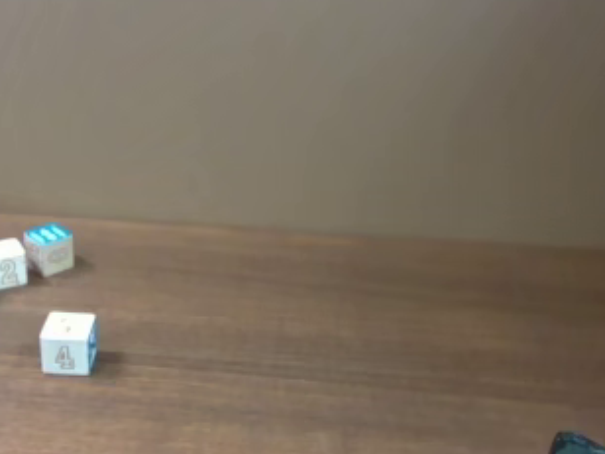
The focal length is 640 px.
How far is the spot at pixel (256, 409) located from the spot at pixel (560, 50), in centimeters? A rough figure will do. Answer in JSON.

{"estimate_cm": 43}

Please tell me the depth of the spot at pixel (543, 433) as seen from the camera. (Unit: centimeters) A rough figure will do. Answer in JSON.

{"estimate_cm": 41}

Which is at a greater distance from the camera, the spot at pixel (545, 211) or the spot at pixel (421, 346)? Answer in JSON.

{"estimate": "spot at pixel (545, 211)"}

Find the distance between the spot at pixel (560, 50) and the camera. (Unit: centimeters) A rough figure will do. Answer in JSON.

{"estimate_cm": 60}

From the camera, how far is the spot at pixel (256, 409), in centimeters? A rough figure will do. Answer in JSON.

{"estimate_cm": 39}

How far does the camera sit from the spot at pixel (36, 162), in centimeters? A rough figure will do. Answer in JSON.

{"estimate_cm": 60}

